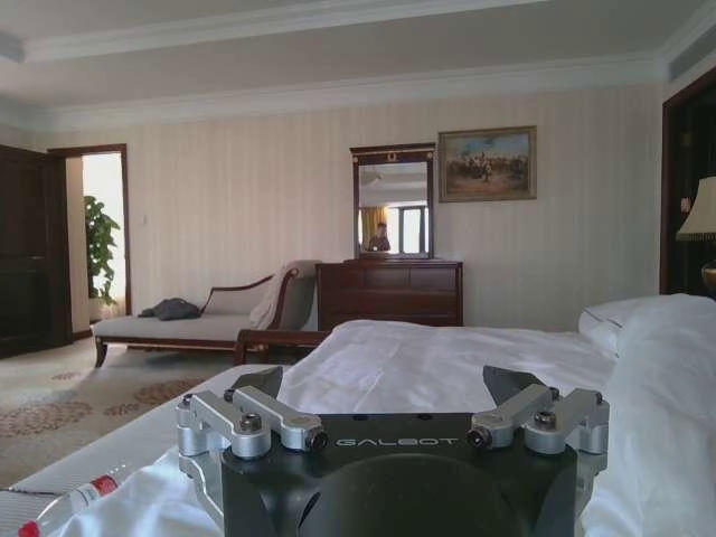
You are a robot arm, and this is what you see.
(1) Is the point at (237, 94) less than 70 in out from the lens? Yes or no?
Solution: No
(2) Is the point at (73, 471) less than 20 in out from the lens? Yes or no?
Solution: No
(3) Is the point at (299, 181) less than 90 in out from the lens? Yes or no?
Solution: No
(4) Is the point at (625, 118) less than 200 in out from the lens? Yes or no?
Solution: Yes
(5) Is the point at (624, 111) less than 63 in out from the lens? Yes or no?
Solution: No
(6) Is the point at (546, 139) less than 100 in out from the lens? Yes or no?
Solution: No
